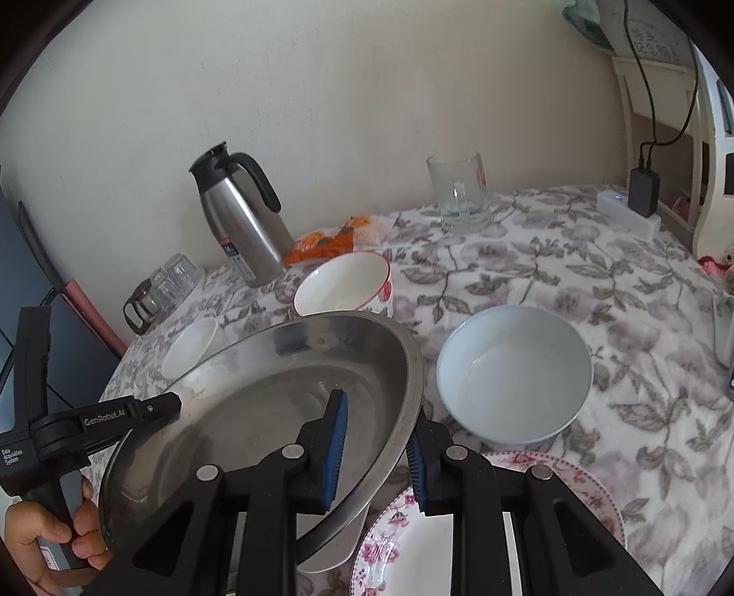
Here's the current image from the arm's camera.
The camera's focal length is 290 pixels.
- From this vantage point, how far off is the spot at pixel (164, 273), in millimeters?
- 612 mm
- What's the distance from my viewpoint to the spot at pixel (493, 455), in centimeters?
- 15.4 cm
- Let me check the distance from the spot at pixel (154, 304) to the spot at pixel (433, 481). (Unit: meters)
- 0.825 m
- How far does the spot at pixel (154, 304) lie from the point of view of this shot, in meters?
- 0.625 m
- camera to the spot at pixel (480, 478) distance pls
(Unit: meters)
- 0.059 m
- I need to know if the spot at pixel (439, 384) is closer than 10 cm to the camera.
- No
